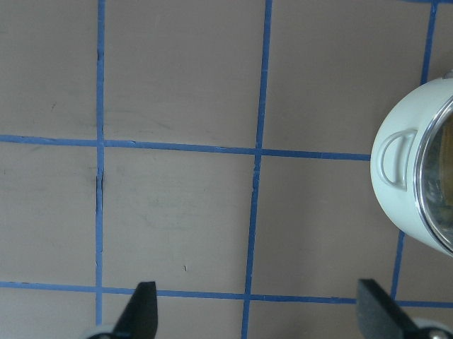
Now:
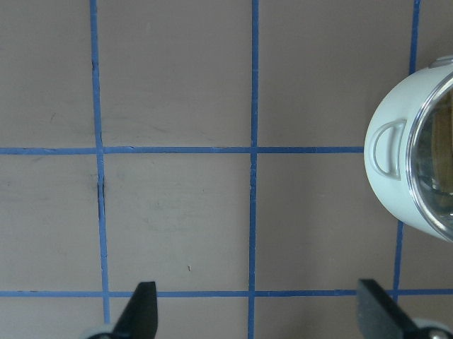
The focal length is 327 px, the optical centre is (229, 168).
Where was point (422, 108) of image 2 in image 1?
[434, 119]
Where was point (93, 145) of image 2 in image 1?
[94, 138]
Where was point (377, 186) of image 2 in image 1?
[382, 196]
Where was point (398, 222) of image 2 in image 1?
[400, 233]
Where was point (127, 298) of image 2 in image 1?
[122, 295]
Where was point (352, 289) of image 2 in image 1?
[348, 297]
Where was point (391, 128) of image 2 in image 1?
[400, 138]
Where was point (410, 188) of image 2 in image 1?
[417, 199]
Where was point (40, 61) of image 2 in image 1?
[44, 48]
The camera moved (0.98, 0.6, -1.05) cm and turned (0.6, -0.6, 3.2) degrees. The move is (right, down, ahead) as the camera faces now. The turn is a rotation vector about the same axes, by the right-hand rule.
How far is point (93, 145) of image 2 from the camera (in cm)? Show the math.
Match in image 1: (94, 138)
Lens distortion: small
Corrected for the turn = (94, 138) rotated by (-0.6, 0.6, -3.2) degrees = (97, 149)
Shift in x = 97 - 93 = 4 px, too small to triangulate
Estimated depth ≈ 51.1 cm
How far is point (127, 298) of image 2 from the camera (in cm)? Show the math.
Match in image 1: (122, 295)
Lens distortion: small
Corrected for the turn = (122, 295) rotated by (-0.6, 0.6, -3.2) degrees = (133, 304)
Shift in x = 133 - 127 = 6 px, too small to triangulate
Estimated depth ≈ 54.3 cm
